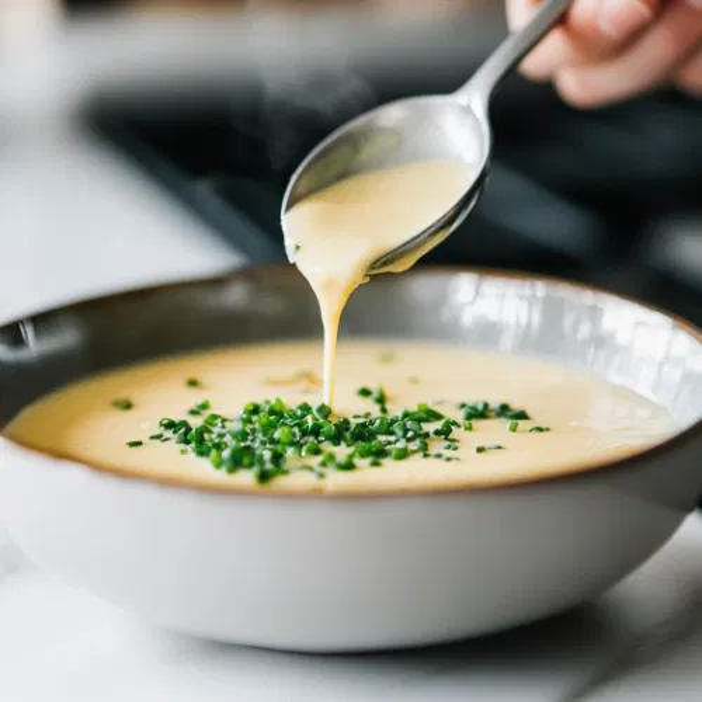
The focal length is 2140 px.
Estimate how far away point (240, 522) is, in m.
0.412
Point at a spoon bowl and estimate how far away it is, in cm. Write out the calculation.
Pixel: (399, 149)
Endpoints: (291, 180), (489, 141)
Size in the image = √((489 − 291)² + (180 − 141)²) = 202 px
True size ≈ 5.3 cm
Distance = focal length × true size ÷ size in the image = 2140 × 5.3 ÷ 202 = 56.1 cm
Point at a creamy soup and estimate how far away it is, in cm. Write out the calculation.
Pixel: (372, 386)
Endpoints: (18, 420), (670, 420)
Size in the image = 670 − 18 = 652 px
True size ≈ 16.0 cm
Distance = focal length × true size ÷ size in the image = 2140 × 16.0 ÷ 652 = 52.5 cm
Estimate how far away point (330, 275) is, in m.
0.528
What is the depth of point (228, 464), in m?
0.467
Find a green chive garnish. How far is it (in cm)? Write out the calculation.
Pixel: (322, 434)
Endpoints: (128, 442), (546, 428)
Size in the image = √((546 − 128)² + (442 − 428)²) = 418 px
True size ≈ 9.6 cm
Distance = focal length × true size ÷ size in the image = 2140 × 9.6 ÷ 418 = 49.1 cm
